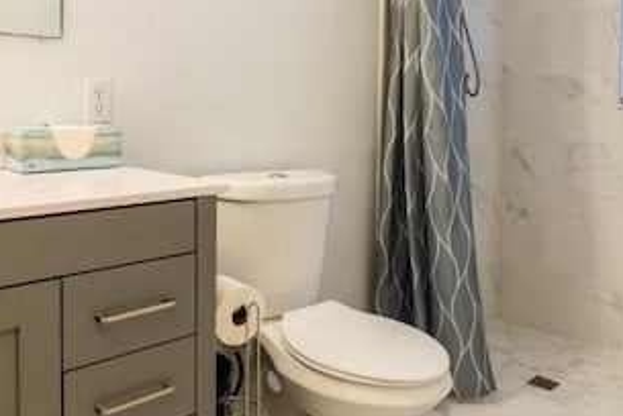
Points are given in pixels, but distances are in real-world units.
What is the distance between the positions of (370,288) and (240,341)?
1030 millimetres

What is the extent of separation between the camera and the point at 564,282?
2.70 m

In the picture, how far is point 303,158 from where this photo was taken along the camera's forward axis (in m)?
2.03

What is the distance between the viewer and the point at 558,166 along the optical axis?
265 cm

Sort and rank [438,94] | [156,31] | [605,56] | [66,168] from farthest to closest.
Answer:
[605,56] > [438,94] > [156,31] > [66,168]

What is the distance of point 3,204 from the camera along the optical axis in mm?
898

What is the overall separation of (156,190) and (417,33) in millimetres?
1304

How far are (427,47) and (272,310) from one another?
1.01 m

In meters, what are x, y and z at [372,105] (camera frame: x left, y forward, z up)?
(-0.23, 2.25, 0.39)

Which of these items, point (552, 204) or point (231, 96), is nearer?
point (231, 96)

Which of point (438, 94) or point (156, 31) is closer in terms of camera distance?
point (156, 31)

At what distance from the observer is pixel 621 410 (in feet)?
7.08

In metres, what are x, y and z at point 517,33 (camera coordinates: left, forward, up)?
(-0.94, 2.71, 0.80)

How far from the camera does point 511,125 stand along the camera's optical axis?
278 cm

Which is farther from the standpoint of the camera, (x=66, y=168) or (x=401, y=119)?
(x=401, y=119)

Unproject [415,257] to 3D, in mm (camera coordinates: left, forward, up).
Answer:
(-360, 2145, -164)

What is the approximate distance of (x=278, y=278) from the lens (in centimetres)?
169

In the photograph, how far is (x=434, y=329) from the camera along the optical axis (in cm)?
214

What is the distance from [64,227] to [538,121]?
2.26m

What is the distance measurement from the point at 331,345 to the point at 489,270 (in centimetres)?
156

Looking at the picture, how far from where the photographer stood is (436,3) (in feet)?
6.61

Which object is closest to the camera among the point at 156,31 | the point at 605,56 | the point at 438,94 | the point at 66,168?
the point at 66,168

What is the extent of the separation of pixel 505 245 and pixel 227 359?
5.32 feet
